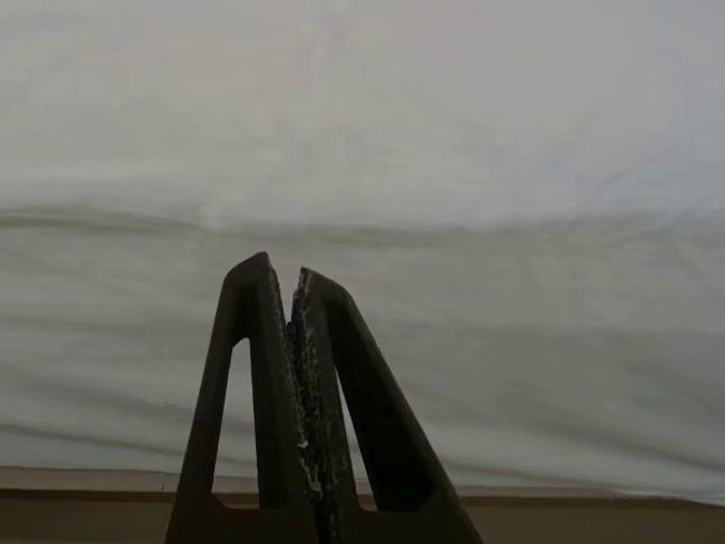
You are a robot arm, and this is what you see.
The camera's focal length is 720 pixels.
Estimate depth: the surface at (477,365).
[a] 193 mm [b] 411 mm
b

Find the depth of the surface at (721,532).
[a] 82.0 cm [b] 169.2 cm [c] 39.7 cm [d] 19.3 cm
a

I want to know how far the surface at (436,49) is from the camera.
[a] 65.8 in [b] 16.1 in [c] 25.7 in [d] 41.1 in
b

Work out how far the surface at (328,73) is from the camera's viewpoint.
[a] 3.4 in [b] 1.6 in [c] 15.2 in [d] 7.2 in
c

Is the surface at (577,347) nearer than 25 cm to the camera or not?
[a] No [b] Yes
a

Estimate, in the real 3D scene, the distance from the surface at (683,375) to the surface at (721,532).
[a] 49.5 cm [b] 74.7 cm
a

